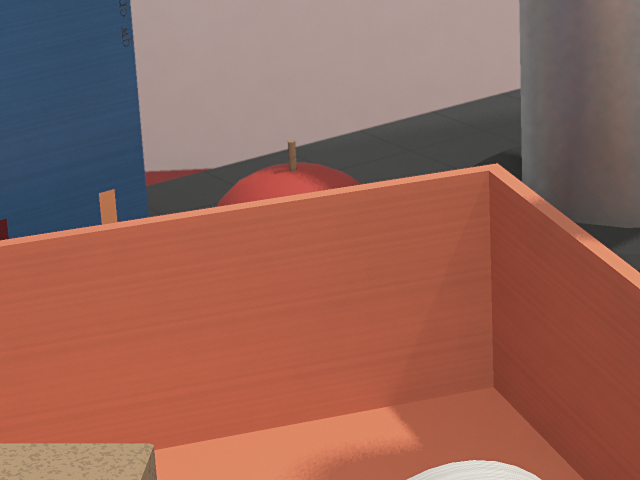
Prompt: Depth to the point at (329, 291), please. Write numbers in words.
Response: twenty-four inches

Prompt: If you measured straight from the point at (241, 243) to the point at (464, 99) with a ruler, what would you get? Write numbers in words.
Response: one hundred fifteen inches

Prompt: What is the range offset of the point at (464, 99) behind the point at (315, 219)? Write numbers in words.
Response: one hundred fourteen inches

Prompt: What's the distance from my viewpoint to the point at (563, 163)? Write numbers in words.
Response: twenty-seven inches

